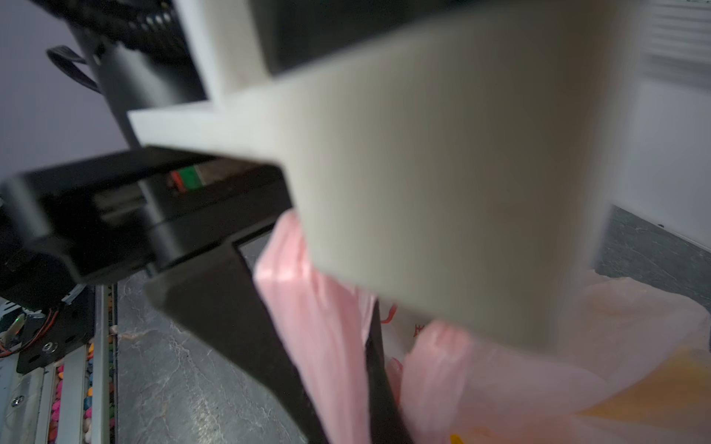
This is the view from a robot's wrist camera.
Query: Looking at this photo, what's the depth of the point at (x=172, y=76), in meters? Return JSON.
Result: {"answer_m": 0.065}
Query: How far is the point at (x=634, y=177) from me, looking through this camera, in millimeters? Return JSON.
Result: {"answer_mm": 394}
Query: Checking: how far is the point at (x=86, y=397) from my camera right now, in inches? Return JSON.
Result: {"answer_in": 11.1}
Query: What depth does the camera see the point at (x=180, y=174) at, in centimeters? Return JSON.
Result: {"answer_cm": 6.2}
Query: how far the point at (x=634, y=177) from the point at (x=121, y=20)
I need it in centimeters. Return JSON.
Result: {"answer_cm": 59.9}
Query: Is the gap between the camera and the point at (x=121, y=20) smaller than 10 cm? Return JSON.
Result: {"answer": true}
